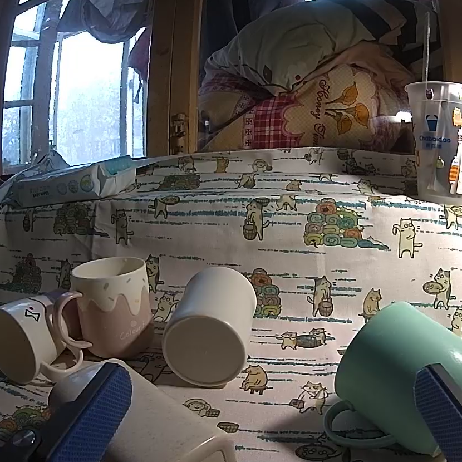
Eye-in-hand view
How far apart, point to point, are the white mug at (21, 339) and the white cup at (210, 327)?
It comes to 18 centimeters.
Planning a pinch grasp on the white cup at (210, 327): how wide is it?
7 centimeters or so.
